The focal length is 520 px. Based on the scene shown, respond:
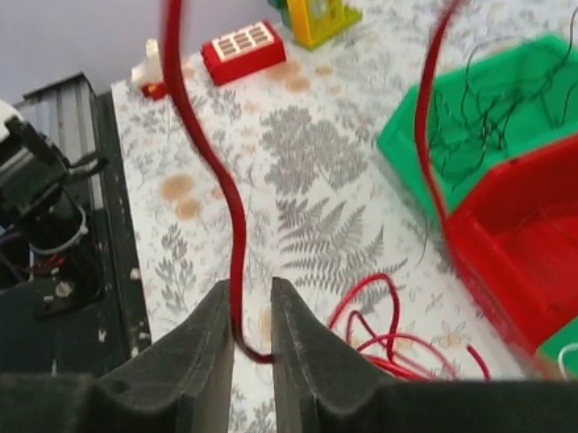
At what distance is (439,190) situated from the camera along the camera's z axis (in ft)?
1.436

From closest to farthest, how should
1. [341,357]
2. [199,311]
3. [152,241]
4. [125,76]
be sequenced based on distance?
[341,357], [199,311], [152,241], [125,76]

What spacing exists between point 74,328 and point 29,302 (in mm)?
65

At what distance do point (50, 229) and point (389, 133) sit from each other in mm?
341

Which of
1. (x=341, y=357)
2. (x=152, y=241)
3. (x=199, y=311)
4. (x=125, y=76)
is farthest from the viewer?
(x=125, y=76)

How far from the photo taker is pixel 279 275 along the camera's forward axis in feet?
1.524

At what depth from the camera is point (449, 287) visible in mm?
427

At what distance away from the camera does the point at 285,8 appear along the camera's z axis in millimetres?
694

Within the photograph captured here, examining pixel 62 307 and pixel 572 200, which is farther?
pixel 62 307

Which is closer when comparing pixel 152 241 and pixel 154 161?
pixel 152 241

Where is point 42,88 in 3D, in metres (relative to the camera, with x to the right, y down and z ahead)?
(-0.365, -0.189, 0.744)

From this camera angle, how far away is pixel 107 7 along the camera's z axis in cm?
70.0

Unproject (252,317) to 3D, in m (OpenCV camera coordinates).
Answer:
(-0.032, 0.087, 0.441)

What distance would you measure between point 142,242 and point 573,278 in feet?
1.264

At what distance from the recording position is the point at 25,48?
2.291 ft

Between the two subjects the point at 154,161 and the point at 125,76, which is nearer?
the point at 154,161

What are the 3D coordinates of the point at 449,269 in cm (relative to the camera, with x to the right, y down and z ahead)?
(13.3, 4.4, 43.8)

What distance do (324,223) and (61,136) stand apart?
0.401 meters

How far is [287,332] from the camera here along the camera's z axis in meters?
0.100

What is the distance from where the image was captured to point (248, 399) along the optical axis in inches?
15.52

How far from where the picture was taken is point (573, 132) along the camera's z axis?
40.3cm

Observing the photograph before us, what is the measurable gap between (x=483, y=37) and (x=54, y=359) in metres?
0.591

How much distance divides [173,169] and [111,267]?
5.38 inches
